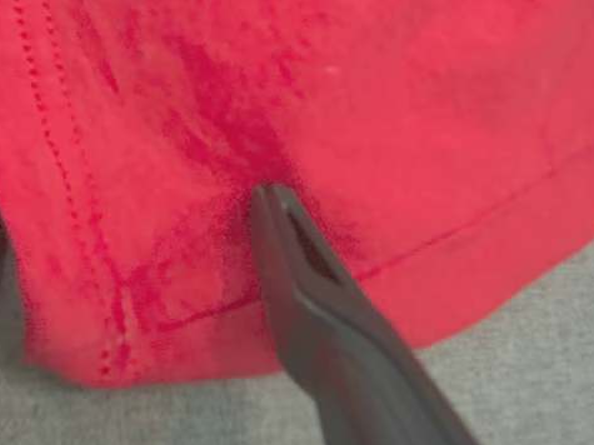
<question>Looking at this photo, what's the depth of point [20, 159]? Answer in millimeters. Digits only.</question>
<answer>85</answer>
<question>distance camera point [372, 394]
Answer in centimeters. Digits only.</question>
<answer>7.5</answer>
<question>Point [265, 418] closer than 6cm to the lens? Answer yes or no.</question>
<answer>No</answer>
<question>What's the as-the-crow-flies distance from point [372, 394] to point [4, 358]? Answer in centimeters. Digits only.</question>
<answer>4.9</answer>
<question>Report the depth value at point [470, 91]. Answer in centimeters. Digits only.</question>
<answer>13.6</answer>
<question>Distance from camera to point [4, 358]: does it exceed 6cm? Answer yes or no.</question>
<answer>Yes</answer>
